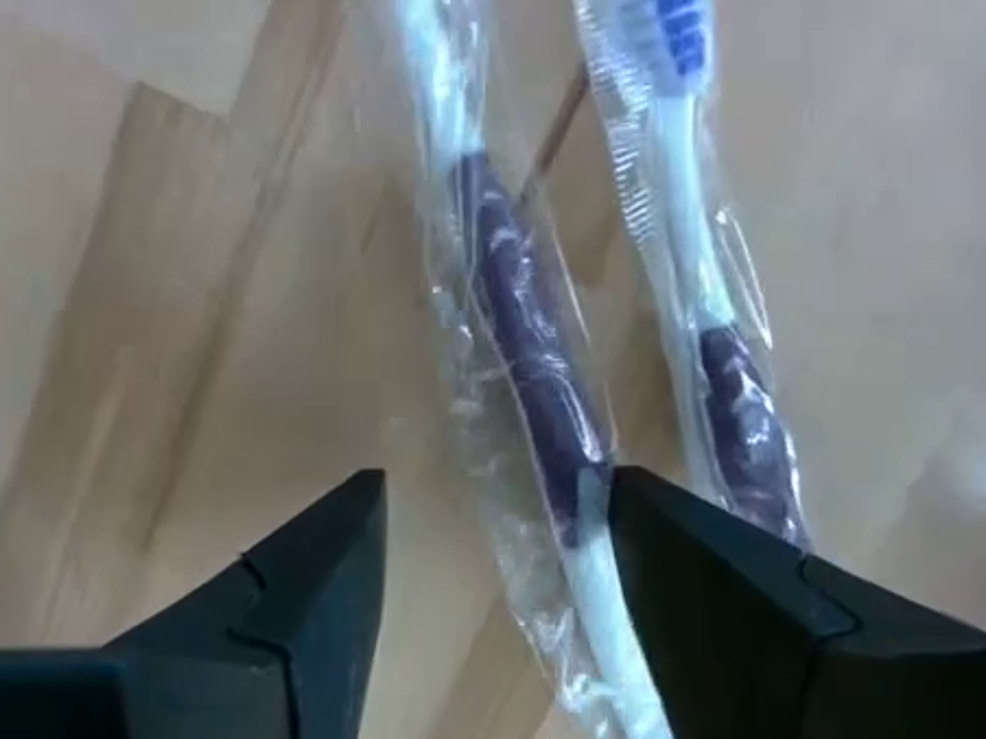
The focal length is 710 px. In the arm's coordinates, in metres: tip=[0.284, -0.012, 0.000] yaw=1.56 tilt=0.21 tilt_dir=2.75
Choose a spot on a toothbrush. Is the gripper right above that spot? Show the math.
Toothbrush: at (517, 300)
Going straight down, the gripper lands at: (503, 482)
Offset right in the image ≈ 0.001 m
Offset up in the image ≈ 0.030 m
Image right, in the arm's axes = (cos(yaw), sin(yaw)) = (cos(1.56), sin(1.56)) = (0.011, 1.000)
Image up, in the arm's axes = (-sin(yaw), cos(yaw)) = (-1.000, 0.011)
Move = offset right · image right + offset up · image up = 0.001 · (0.011, 1.000) + 0.030 · (-1.000, 0.011) = (-0.030, 0.001) m
New position = tip + move = (0.284, -0.012) + (-0.030, 0.001) = (0.254, -0.011) m
Distance to move = √((-0.030)² + 0.001²) = 0.030 m
Lined up (within 0.02 m)? 0.030 ≥ 0.02, so no
